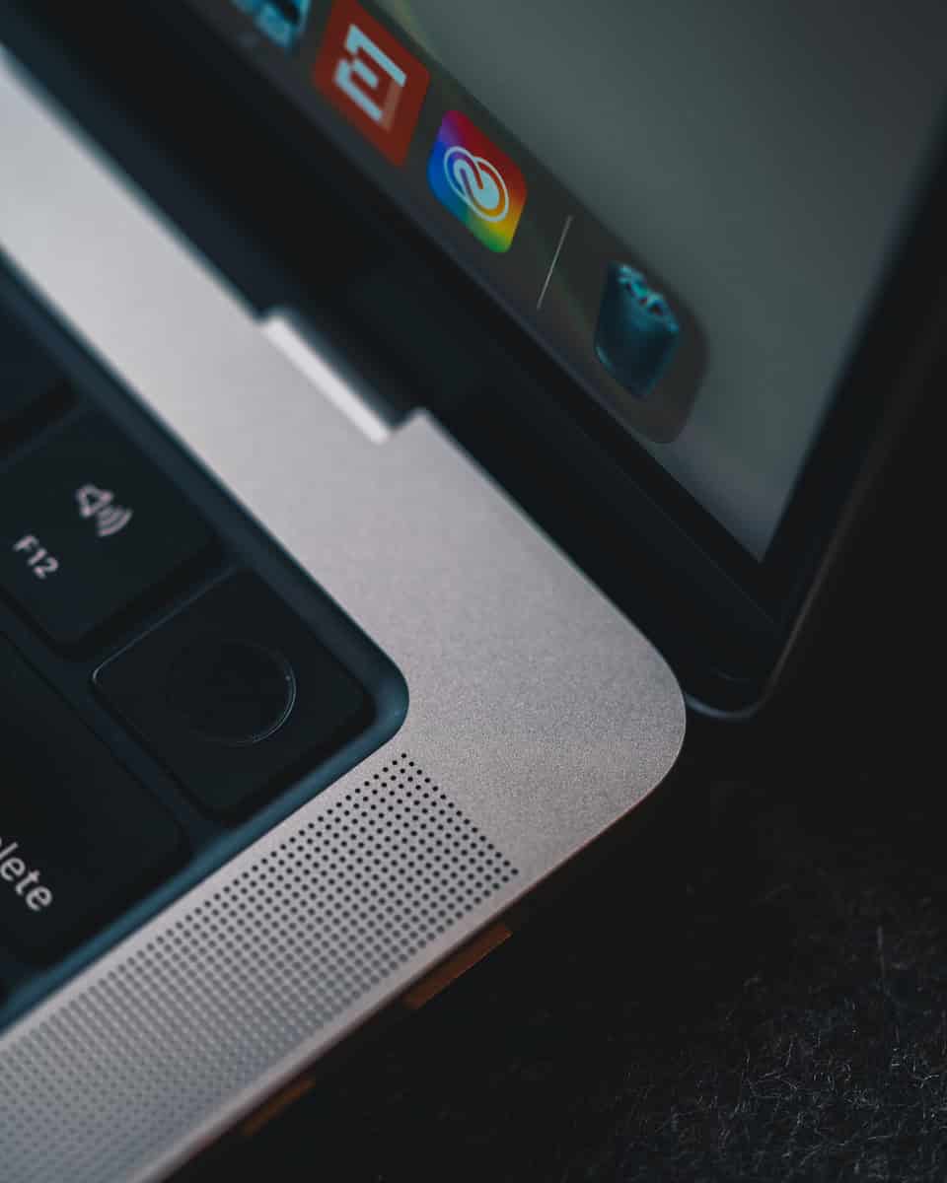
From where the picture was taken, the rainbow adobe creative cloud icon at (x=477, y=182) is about 15.3 centimetres away.
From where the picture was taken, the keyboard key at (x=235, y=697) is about 15.5 centimetres away.
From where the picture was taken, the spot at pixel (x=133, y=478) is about 16.3 centimetres away.
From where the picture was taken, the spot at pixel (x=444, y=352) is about 16.7 centimetres away.
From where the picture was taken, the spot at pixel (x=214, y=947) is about 14.9 centimetres away.
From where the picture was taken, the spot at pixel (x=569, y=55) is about 13.8 centimetres away.
